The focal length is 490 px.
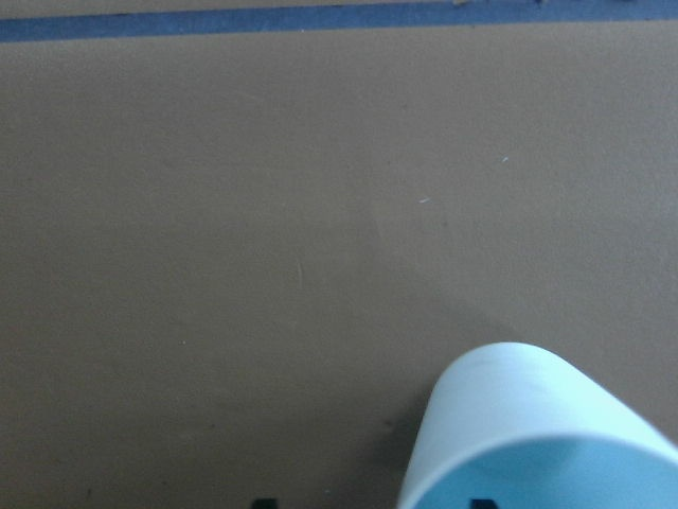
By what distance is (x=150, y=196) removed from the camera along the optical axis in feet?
0.65

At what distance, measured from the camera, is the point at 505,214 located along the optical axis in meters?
0.19

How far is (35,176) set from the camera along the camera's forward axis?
20.1 cm

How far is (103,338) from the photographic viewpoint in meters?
0.20

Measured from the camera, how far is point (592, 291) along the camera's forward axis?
18.6cm

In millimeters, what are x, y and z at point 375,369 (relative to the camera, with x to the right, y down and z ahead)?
(14, 43, 190)

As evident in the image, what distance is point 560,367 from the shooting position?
0.18 metres

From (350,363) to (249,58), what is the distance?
0.416 feet

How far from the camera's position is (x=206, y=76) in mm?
198

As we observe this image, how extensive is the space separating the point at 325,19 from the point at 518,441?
174 millimetres

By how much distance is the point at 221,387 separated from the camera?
0.19 metres

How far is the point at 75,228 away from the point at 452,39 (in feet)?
0.55

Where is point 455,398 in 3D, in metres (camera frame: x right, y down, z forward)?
(0.041, 0.050, 0.176)

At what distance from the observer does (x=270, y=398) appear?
192 millimetres

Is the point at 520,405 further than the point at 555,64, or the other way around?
the point at 555,64

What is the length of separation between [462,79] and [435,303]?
88mm

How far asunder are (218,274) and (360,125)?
81 millimetres

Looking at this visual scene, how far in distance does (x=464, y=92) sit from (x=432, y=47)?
0.072 ft

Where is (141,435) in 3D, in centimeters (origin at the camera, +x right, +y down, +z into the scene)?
(-7.8, 7.0, 19.4)

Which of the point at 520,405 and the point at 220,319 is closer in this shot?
the point at 520,405
